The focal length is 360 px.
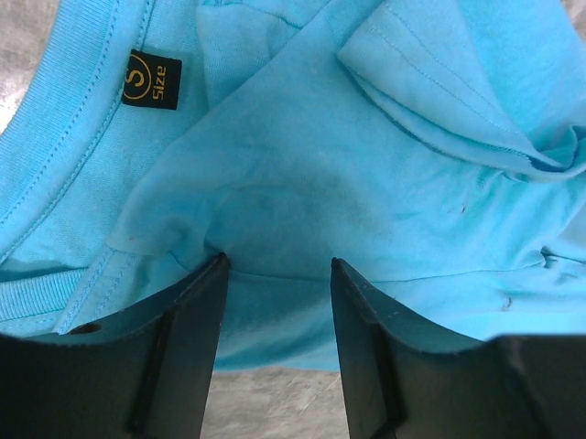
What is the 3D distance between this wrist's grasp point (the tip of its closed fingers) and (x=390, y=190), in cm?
5.7

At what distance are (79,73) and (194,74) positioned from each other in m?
0.033

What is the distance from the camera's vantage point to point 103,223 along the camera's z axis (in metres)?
0.127

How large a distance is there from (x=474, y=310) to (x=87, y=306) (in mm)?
193

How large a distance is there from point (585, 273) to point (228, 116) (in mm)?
244

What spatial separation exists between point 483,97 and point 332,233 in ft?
0.266

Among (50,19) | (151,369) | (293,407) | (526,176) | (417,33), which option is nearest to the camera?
(151,369)

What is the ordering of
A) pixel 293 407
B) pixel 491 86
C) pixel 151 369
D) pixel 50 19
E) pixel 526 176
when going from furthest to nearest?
1. pixel 293 407
2. pixel 526 176
3. pixel 491 86
4. pixel 50 19
5. pixel 151 369

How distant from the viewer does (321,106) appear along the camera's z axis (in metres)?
0.128

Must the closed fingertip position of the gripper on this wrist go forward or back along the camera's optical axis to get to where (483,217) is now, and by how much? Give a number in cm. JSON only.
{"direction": "forward", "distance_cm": 2.8}

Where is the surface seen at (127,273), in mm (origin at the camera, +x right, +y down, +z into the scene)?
(-58, 18, 125)

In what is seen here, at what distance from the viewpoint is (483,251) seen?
18.5 centimetres

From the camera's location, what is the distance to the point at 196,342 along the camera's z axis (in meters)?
0.107

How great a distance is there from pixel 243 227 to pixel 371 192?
0.180 feet

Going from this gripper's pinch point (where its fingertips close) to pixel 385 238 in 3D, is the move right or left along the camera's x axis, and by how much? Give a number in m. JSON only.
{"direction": "right", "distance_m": 0.048}

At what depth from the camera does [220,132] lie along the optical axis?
12.1 cm

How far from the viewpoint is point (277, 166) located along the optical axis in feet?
0.433

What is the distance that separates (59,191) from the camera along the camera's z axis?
0.118 metres

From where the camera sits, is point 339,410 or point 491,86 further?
point 339,410

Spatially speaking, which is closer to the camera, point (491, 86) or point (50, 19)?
point (50, 19)

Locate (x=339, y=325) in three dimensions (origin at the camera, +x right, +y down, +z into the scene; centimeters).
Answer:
(1.7, 3.6, 12.6)

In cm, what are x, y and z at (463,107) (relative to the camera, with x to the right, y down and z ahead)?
(6.7, -4.4, 13.8)

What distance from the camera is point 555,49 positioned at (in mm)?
144

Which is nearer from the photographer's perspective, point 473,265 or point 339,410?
point 473,265

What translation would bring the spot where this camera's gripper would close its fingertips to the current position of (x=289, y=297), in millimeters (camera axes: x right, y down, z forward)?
(5, 16, 9)

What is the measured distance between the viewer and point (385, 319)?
83 millimetres

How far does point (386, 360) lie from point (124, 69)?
0.108m
